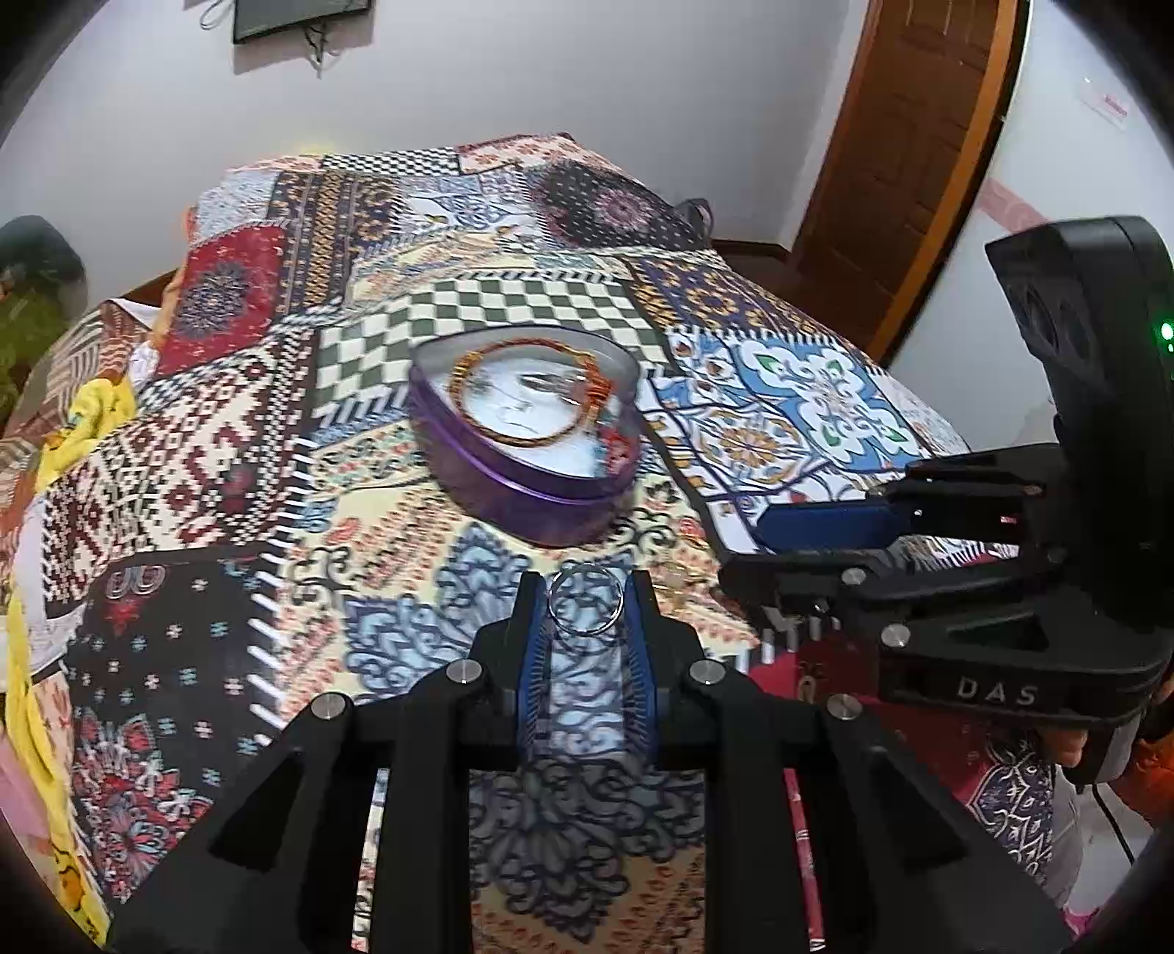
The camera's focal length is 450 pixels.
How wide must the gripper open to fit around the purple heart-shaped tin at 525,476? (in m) approximately 0.087 m
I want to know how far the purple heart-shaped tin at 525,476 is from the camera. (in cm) approximately 14.1 cm
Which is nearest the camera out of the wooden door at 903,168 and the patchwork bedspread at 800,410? the patchwork bedspread
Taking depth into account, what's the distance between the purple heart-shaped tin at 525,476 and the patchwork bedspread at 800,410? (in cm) approximately 18.2 cm
